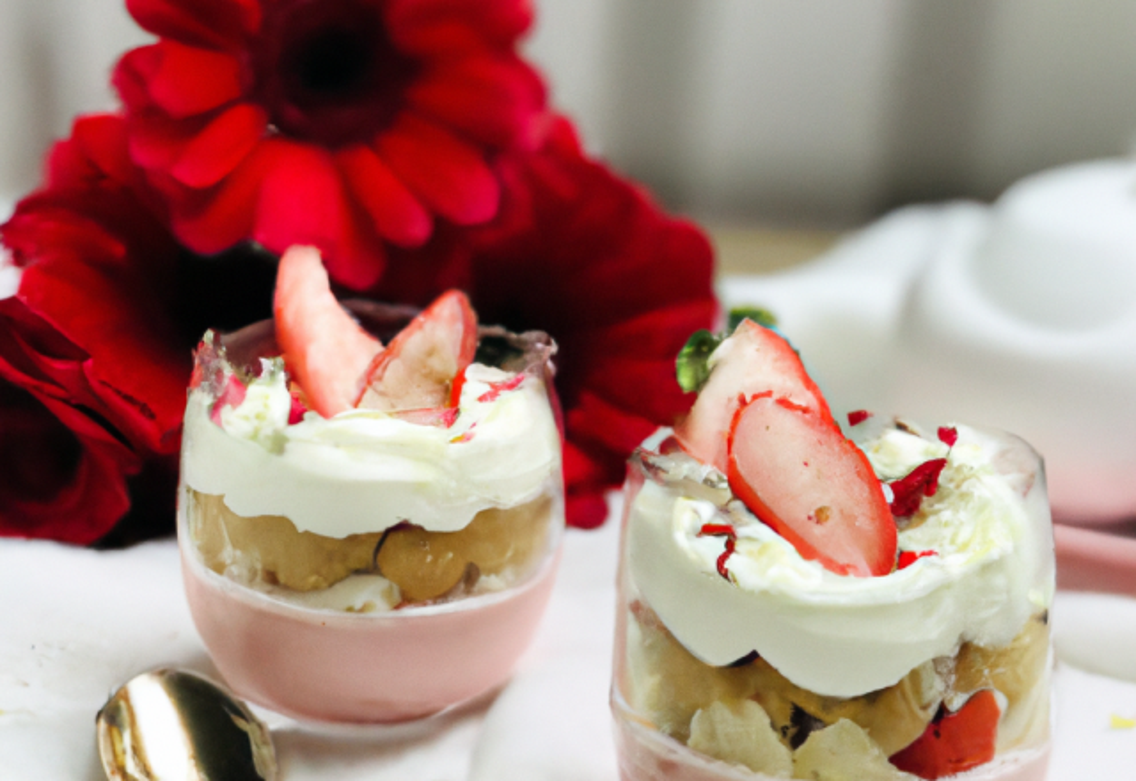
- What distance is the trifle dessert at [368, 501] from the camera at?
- Approximately 35 centimetres.
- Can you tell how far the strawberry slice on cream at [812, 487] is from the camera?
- The depth is 32 centimetres.
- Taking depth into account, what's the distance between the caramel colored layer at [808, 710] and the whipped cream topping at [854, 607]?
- About 2 centimetres apart.
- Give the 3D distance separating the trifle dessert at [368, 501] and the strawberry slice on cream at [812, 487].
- I'd say 9 centimetres.
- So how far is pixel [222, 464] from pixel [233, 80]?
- Roughly 10 centimetres in a straight line.
